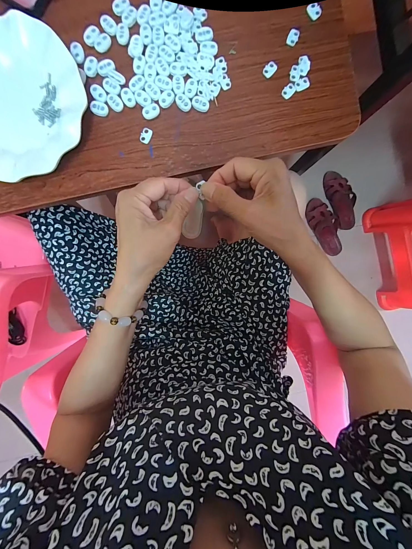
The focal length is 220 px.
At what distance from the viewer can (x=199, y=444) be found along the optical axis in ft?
0.652

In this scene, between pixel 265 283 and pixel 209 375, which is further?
pixel 265 283

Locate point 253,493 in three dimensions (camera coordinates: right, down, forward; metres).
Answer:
(0.038, 0.175, 0.172)

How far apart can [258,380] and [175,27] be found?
0.493 metres

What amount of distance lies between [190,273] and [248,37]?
39.8 cm

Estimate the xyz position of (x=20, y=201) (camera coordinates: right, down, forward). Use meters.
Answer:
(-0.247, -0.097, 0.286)

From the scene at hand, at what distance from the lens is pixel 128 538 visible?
0.143 meters

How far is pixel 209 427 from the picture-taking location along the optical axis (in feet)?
0.691

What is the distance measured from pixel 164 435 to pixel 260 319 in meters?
0.252

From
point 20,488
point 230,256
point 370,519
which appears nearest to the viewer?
point 370,519

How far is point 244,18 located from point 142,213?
30.2cm

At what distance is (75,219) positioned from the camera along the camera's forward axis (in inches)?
16.42

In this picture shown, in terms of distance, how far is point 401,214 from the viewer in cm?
71.0

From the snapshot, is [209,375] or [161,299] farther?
[161,299]

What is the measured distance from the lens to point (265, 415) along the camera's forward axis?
208 millimetres

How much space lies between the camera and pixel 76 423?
255 mm

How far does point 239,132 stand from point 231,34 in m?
0.122

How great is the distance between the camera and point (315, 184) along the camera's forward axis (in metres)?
0.829

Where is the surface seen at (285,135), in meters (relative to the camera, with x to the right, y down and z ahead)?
(0.106, -0.186, 0.288)

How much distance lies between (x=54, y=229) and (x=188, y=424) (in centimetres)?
39.2

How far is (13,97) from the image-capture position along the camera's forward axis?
27.5cm

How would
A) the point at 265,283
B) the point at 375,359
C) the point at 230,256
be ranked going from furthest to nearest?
the point at 230,256 > the point at 265,283 > the point at 375,359

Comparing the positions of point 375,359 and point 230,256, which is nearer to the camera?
point 375,359
